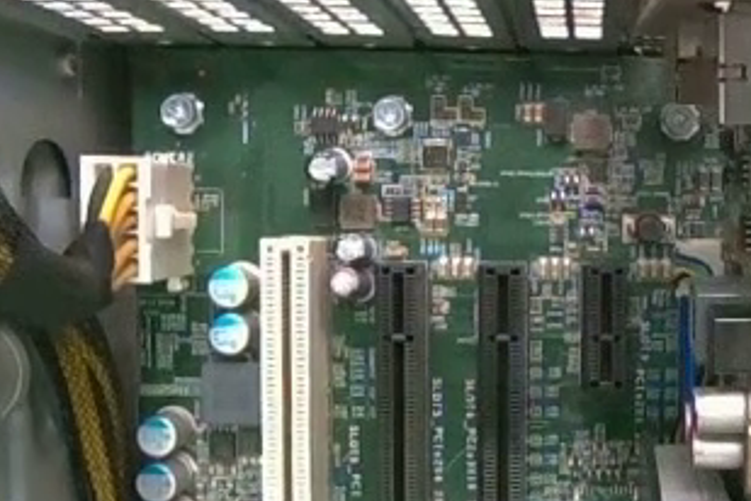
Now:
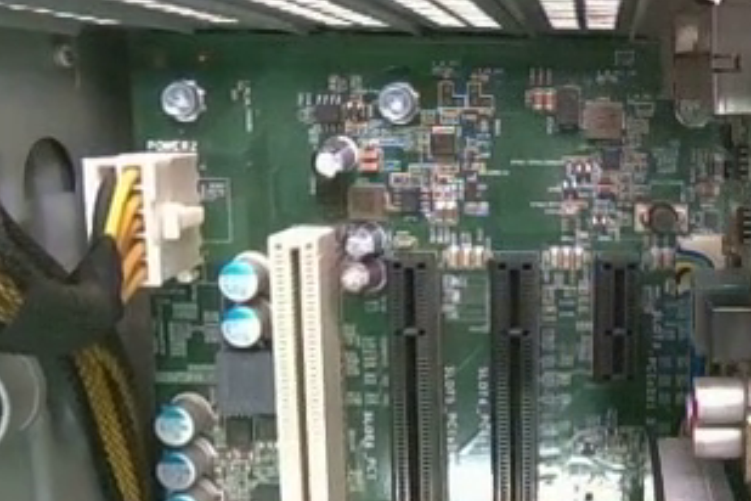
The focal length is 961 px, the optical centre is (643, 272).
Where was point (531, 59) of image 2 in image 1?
[520, 74]
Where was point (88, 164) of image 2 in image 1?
[85, 161]
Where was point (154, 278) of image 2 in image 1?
[144, 275]
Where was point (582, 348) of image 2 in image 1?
[569, 360]
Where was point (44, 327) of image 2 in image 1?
[34, 291]
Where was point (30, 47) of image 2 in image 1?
[36, 51]
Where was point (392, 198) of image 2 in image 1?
[383, 208]
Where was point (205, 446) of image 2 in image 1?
[187, 461]
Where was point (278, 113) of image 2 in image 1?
[274, 126]
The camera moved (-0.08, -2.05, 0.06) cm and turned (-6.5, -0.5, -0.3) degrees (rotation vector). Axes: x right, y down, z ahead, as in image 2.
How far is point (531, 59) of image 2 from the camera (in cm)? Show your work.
Same point in image 1: (520, 74)
Lens distortion: small
With the camera's turn undone = (520, 74) rotated by (6.5, 0.5, 0.3) degrees = (526, -43)
Parallax in y = -43 - 59 = -102 px
Pixels from centre = -43 - 272 = -315 px
Depth = (focal length * move down - pixels from centre * move ahead) / parallax = (961 * (-2.05) - (-315) * 0.06) / (-102) = (-1970.05 - (-18.9)) / (-102) = -1951.15 / (-102) = 19.1 cm
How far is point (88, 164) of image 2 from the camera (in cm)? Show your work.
Same point in image 1: (85, 161)
Lens distortion: too large to triangulate
Depth ~ 16.5 cm
